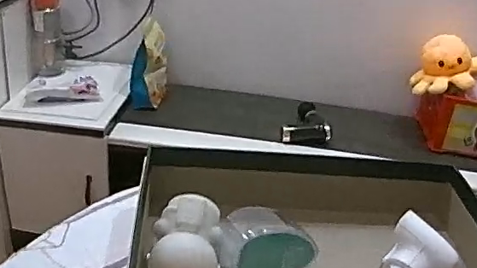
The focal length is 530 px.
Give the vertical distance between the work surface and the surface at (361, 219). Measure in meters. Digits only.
0.000
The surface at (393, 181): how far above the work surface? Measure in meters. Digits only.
0.034
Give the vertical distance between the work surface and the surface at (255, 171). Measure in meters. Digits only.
0.037
